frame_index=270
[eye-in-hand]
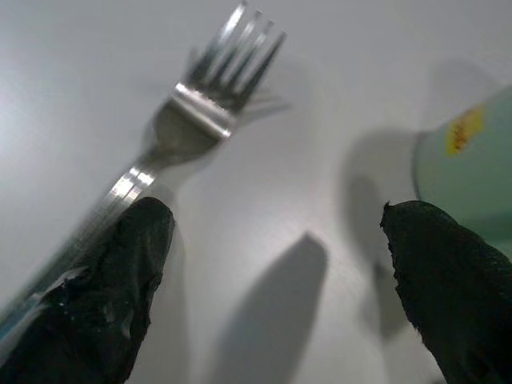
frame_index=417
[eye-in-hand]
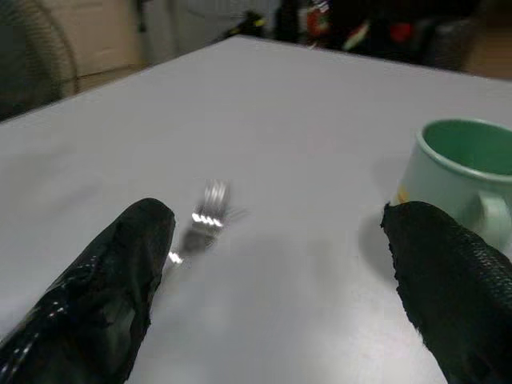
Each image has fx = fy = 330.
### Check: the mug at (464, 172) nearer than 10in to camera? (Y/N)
Y.

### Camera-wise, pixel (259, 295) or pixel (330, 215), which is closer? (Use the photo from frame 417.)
Pixel (259, 295).

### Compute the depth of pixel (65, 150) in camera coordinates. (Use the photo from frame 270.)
4.1in.

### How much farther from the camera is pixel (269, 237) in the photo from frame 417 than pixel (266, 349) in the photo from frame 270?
6.3in.

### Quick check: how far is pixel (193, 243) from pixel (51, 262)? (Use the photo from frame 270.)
1.6in.

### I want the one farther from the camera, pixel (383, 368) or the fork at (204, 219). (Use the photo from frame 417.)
The fork at (204, 219).

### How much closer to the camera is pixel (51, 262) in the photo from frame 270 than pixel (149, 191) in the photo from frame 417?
8.6in.

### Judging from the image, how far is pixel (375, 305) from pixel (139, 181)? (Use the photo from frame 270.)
3.7in.

